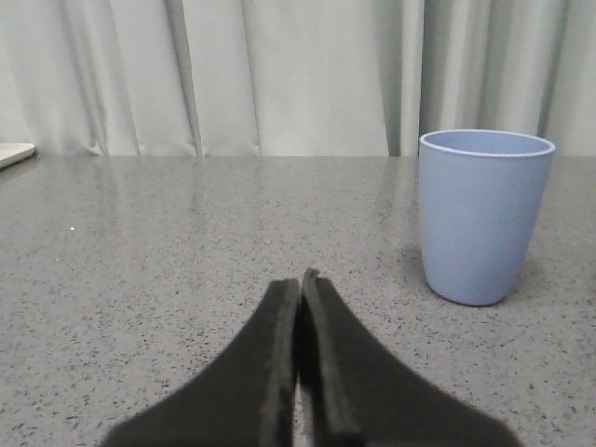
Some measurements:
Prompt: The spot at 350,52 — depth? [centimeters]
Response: 63.6

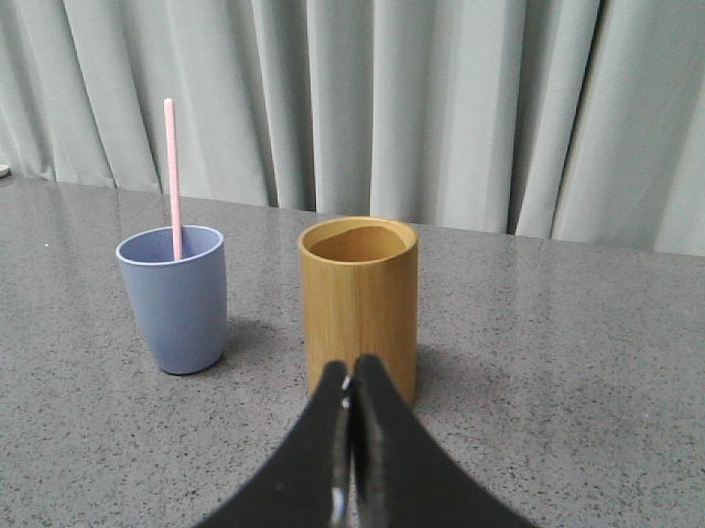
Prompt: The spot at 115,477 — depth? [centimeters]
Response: 34.3

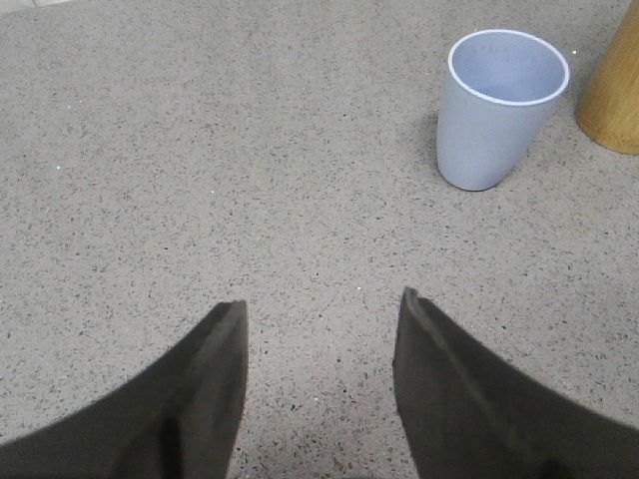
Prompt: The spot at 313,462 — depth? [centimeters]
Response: 28.8

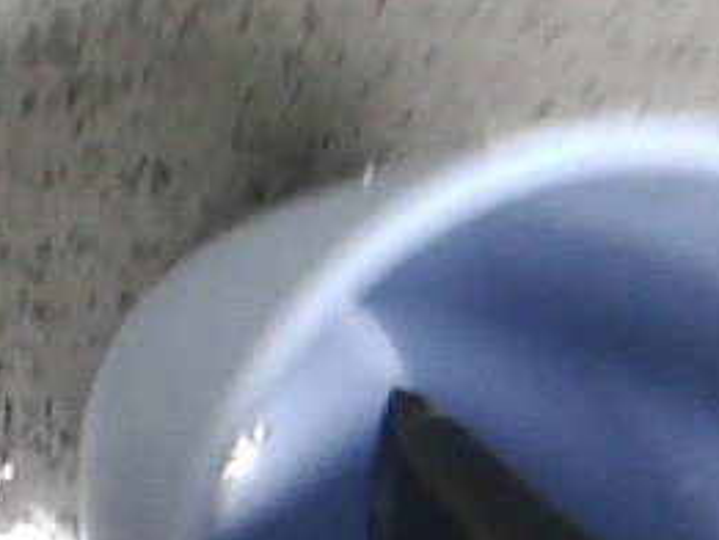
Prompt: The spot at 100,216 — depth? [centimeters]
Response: 19.6

